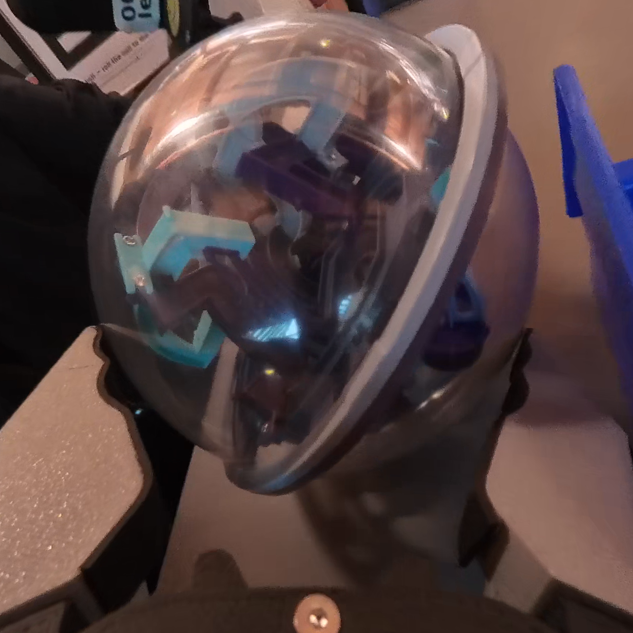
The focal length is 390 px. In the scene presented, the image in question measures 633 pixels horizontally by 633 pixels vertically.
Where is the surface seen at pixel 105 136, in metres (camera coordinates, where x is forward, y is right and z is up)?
(0.411, -0.211, 0.178)

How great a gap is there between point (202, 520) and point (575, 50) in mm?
405

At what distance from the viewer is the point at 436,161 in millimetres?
96

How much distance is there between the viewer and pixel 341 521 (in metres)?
0.173

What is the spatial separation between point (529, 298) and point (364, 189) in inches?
2.27

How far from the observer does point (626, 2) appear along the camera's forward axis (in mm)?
310

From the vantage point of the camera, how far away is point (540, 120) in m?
0.277

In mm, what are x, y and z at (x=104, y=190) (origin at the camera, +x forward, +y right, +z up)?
(122, -64, 37)

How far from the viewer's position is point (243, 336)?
0.100 meters

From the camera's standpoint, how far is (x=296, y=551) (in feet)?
0.571

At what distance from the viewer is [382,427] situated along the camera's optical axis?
10.7 centimetres

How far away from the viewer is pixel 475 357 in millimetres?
103

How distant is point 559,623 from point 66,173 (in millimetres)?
480

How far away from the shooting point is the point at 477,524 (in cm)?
6.8

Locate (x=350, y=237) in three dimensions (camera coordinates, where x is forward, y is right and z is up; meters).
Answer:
(0.096, 0.008, 0.018)
